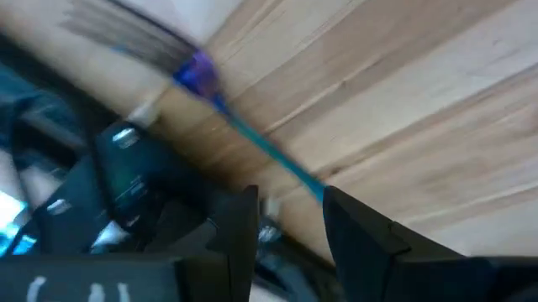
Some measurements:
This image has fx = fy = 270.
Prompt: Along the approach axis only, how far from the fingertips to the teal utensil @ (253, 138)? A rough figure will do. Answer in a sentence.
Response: The forward offset of the teal utensil @ (253, 138) from the gripper's fingertips along the tool axis is 6 centimeters.

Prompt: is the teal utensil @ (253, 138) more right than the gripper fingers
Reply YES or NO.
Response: NO

